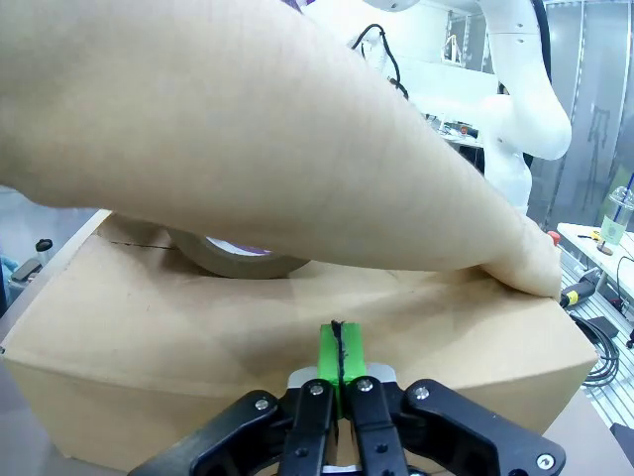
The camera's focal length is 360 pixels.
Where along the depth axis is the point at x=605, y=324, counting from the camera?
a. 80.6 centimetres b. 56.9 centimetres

b

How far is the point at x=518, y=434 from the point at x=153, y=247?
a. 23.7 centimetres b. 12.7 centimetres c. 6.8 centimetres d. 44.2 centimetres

a

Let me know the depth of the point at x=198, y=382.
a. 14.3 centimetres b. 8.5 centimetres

a

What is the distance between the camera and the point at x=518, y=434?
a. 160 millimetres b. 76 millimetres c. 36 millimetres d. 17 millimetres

b

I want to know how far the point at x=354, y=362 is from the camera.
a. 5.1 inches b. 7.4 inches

a

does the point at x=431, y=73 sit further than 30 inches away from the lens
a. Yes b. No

a

